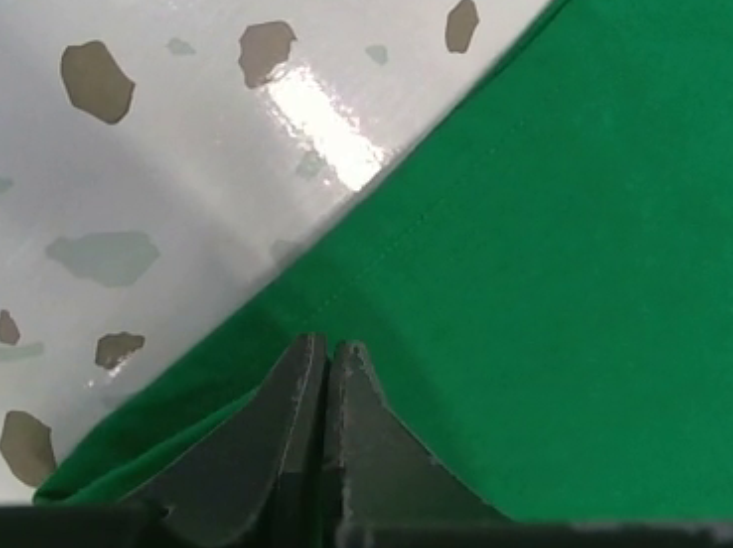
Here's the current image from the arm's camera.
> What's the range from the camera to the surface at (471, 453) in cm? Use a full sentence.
From the viewpoint of this photo, the surface at (471, 453) is 22.8 centimetres away.
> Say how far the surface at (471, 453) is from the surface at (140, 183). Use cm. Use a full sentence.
The vector from the surface at (471, 453) to the surface at (140, 183) has a length of 12.0 centimetres.
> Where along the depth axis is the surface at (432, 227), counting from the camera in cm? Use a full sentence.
The camera sees the surface at (432, 227) at a depth of 20.5 centimetres.
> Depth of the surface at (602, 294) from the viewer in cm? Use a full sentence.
In this image, the depth of the surface at (602, 294) is roughly 22.4 centimetres.
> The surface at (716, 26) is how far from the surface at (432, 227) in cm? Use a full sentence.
Between the surface at (432, 227) and the surface at (716, 26), the distance is 9.8 centimetres.
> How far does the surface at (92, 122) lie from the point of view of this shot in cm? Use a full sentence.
The estimated depth of the surface at (92, 122) from the camera is 17.6 centimetres.
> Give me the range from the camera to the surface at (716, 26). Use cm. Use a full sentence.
The distance between the camera and the surface at (716, 26) comes out to 20.9 centimetres.
